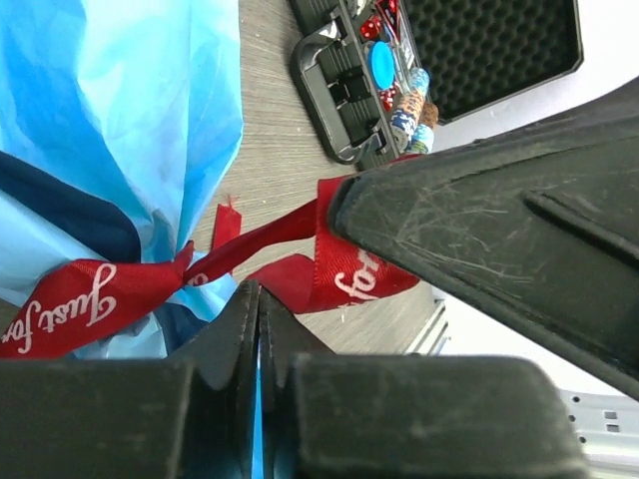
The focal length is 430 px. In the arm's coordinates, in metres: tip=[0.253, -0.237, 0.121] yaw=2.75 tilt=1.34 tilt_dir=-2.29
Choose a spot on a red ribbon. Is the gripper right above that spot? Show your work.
Red ribbon: pixel (71, 303)
Going straight down, the gripper lands at: (79, 316)
Error right in the picture ≈ -0.053 m
Error up in the picture ≈ -0.008 m, ignoring height (the point only appears above the landing spot because of the viewpoint)
Picture right, in the arm's axes = (cos(yaw), sin(yaw)) = (cos(2.75), sin(2.75)) = (-0.924, 0.382)
Picture up, in the arm's axes = (-sin(yaw), cos(yaw)) = (-0.382, -0.924)
Move = error right * picture right + error up * picture up = -0.053 * (-0.924, 0.382) + (-0.008) * (-0.382, -0.924) = (0.052, -0.013) m
New position = tip + move = (0.253, -0.237) + (0.052, -0.013) = (0.305, -0.250) m
Distance to move = sqrt(0.052^2 + (-0.013)^2) = 0.054 m
Lined up (within 0.02 m)? 0.054 >= 0.02, so no
